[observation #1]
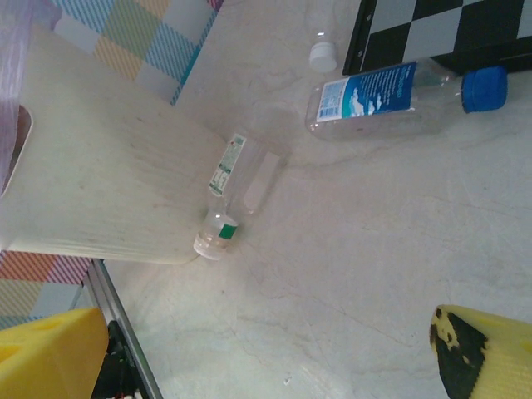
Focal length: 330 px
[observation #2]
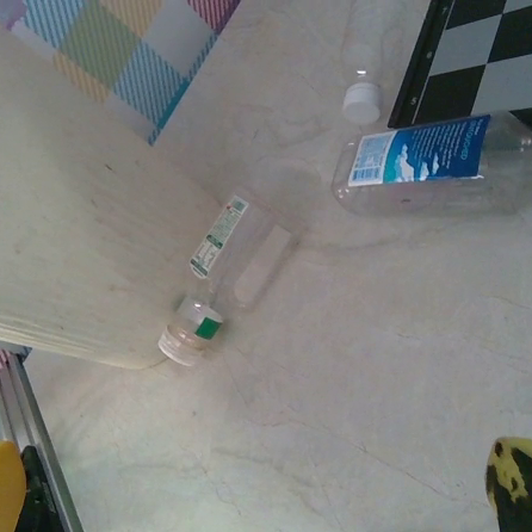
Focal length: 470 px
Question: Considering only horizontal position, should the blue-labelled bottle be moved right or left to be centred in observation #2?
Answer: Left

